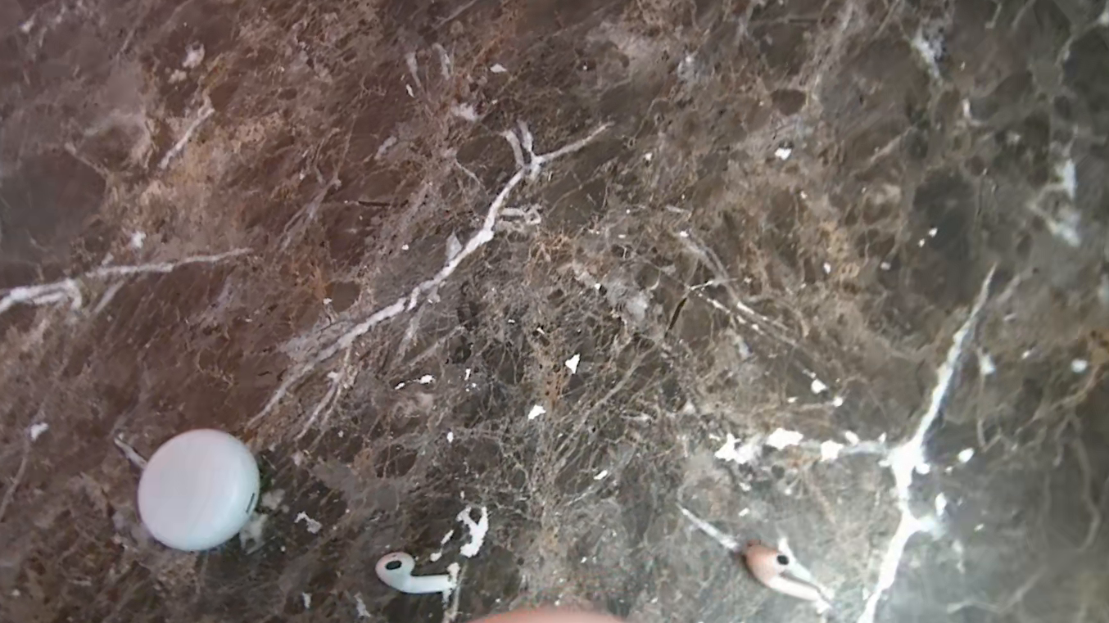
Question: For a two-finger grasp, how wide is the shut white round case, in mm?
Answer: 50 millimetres

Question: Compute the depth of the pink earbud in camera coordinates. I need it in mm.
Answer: 226 millimetres

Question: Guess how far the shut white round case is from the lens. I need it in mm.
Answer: 237 millimetres

